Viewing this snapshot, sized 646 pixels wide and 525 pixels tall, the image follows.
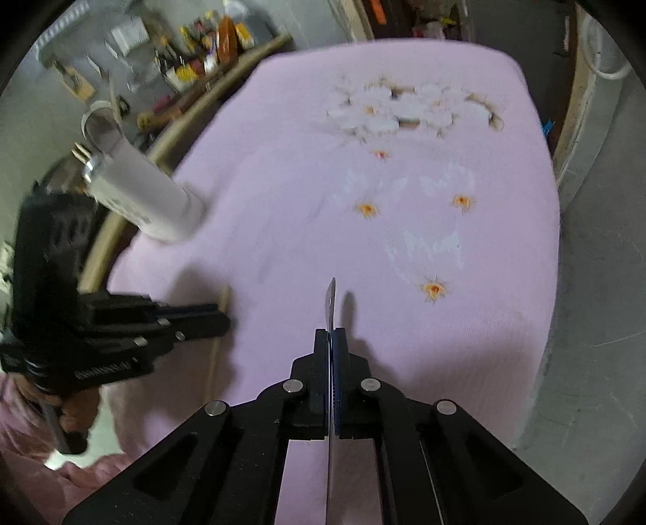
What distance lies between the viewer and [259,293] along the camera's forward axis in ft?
0.576

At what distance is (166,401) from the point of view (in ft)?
0.521

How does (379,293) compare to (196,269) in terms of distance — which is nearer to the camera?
(379,293)

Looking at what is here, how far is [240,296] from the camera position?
181 millimetres

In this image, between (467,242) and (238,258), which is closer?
(467,242)

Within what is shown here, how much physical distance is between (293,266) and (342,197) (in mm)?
64

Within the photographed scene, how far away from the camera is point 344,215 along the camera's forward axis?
174 mm

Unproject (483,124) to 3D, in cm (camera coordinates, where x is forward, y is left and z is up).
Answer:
(16.4, -14.7, 13.6)

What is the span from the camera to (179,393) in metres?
0.160

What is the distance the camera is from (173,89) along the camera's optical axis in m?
0.678

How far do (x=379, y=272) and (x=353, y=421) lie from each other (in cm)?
9.7

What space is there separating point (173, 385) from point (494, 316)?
0.784ft

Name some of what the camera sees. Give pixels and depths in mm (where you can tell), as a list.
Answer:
- cluttered shelf (194, 45)
- metal spoon (331, 299): 150 mm
- pink flowered tablecloth (404, 226): 154 mm

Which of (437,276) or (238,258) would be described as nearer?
(437,276)

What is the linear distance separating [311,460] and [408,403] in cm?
9.4

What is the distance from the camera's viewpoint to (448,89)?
0.642 feet

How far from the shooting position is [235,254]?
19.9cm

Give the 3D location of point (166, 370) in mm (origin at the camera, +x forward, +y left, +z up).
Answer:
(172, 138, -86)
